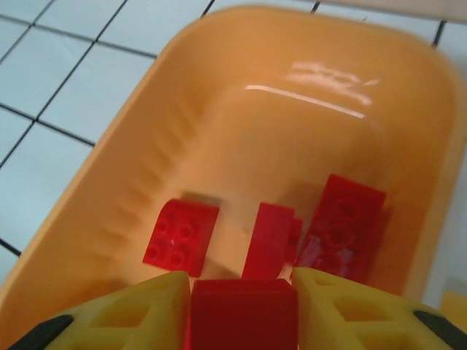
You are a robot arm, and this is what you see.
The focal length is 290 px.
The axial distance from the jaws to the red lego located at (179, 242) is 69 millimeters.
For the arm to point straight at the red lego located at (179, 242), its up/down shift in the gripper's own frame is 39 millimeters down.
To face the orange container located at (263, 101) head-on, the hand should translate 20 millimeters to the right and 27 millimeters up.
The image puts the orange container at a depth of 217 millimeters.
